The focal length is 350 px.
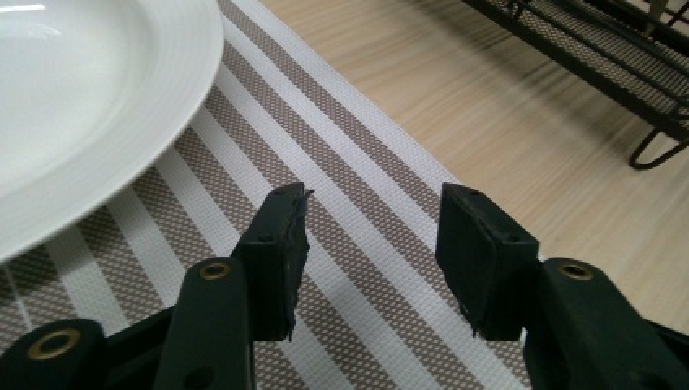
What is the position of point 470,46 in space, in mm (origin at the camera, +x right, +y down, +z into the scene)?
(82, -95, 224)

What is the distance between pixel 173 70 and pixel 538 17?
0.186 meters

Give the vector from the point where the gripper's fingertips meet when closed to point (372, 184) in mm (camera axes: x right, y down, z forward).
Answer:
(3, -11, 44)

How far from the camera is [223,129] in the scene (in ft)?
0.532

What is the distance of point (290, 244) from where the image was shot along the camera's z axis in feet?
0.255

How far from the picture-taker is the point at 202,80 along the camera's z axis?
0.129 metres

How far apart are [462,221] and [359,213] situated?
0.065 metres

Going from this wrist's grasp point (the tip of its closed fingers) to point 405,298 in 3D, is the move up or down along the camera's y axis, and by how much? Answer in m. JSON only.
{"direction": "down", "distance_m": 0.032}

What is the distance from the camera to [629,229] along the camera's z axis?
16.1 centimetres

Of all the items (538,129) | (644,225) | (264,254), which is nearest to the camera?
(264,254)

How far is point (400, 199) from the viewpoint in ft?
0.505

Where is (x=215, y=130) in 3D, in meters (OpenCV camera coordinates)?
(-0.059, -0.029, 0.161)

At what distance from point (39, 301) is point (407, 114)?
0.551 feet

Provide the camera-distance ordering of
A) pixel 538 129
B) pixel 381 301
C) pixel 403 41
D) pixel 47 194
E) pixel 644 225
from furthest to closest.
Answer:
pixel 403 41 > pixel 538 129 > pixel 644 225 > pixel 381 301 > pixel 47 194

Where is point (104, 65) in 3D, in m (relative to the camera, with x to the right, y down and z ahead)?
(-0.113, -0.061, 0.166)

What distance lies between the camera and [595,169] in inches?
7.03

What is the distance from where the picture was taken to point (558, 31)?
0.639 feet

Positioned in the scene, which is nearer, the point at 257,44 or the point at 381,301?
the point at 381,301

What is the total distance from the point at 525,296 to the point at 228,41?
0.192 meters

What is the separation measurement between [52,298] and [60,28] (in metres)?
0.139

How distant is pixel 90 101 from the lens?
15.6cm

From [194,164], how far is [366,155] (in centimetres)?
7.6

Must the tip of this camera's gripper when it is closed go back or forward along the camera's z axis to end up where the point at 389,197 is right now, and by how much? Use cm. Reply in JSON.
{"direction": "forward", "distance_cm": 4.1}

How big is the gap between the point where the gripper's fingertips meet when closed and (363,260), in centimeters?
3.0

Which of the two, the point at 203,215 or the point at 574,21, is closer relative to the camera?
the point at 203,215

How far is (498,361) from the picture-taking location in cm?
12.2
